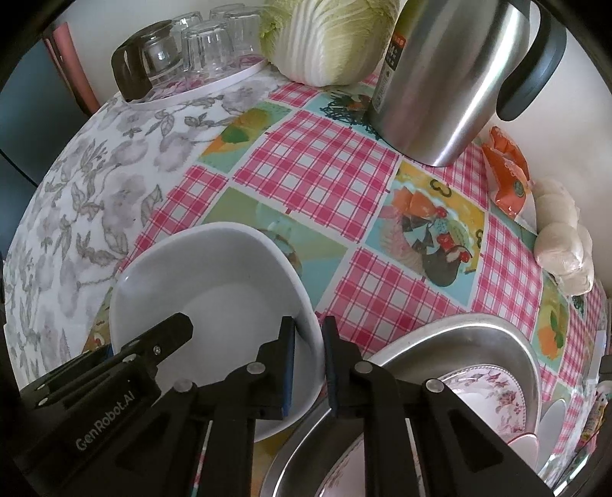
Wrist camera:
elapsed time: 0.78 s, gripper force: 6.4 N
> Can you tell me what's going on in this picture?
A black robotic gripper is over a table with a patterned tablecloth, holding a white bowl, a metal basin with floral dishes, a cabbage, a steel jug and some glasses.
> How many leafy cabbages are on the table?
One
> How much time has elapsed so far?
0.78 s
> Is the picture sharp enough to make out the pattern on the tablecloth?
Yes, it's reasonably sharp
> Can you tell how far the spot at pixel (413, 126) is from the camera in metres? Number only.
0.186
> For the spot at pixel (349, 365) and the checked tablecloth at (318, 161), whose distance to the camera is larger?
checked tablecloth at (318, 161)
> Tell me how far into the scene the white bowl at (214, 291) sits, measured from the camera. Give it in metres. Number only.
0.155
